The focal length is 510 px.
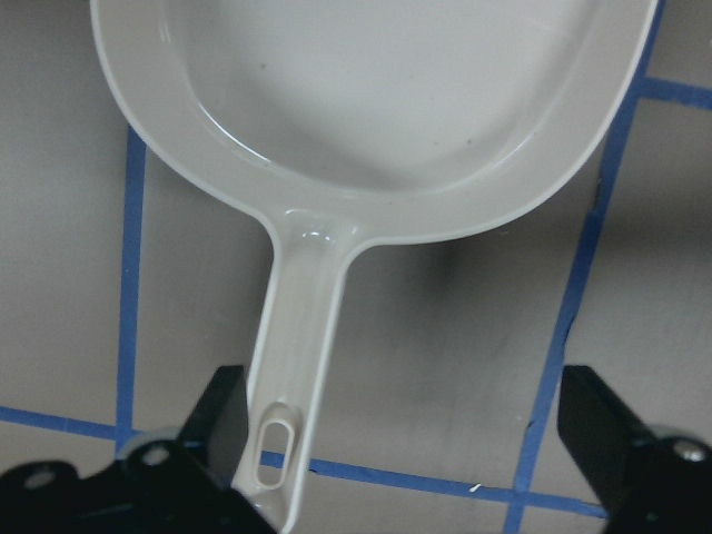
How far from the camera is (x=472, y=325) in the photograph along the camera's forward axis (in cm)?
27.6

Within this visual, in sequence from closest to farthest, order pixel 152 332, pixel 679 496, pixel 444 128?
pixel 679 496, pixel 444 128, pixel 152 332

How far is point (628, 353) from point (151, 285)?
261mm

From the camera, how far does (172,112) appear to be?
0.24 metres

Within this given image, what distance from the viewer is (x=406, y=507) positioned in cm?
29.6

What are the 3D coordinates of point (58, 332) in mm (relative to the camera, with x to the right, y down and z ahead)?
(-169, 37, 287)

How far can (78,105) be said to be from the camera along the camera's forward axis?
267 millimetres

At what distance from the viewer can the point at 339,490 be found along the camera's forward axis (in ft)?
0.97

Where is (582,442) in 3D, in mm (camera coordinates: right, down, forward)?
(55, 44, 128)

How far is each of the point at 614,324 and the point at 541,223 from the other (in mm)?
68

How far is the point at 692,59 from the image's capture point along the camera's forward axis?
0.25 meters

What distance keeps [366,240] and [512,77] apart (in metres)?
0.11

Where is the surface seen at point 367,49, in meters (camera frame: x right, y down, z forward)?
(0.003, -0.102, 0.242)

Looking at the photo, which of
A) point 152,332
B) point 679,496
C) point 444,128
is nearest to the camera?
point 679,496

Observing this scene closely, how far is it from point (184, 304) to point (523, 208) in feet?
0.60

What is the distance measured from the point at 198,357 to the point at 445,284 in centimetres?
14.4

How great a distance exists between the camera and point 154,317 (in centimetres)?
28.5

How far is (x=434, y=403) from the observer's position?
0.28 metres

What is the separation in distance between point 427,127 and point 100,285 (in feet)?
0.64

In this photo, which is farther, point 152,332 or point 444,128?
point 152,332

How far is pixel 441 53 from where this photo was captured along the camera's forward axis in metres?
0.24

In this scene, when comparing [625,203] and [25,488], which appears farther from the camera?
[625,203]
